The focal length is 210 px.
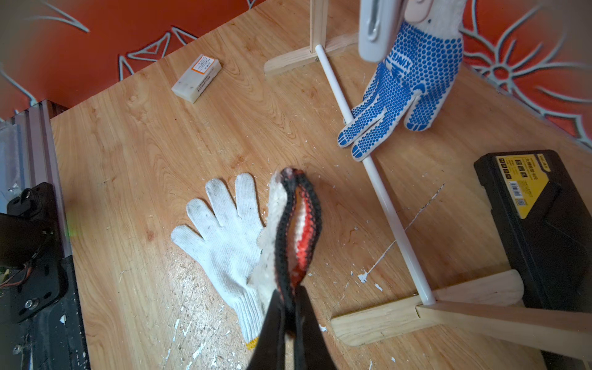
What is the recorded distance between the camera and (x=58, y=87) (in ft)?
1.501

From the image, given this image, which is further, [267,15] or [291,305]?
[267,15]

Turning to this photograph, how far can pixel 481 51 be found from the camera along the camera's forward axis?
1.189ft

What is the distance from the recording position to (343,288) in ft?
0.866

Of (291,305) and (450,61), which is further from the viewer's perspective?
(450,61)

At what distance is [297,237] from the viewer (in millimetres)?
90

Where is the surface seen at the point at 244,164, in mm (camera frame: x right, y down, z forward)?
(-75, -25, 344)

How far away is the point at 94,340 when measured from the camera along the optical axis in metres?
0.272

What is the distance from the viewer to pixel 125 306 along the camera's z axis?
0.284 meters

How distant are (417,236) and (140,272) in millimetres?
389

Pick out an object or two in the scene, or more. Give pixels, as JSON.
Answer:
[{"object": "off-white glove", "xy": [272, 230]}]

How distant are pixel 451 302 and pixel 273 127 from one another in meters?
0.320

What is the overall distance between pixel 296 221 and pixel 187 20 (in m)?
0.611

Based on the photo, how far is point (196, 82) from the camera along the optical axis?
40.0 centimetres

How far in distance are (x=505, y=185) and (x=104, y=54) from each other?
76.5 centimetres

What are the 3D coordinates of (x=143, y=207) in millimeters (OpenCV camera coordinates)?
(-236, 40, 334)

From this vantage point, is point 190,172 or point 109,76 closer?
point 190,172

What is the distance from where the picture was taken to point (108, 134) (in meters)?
0.400
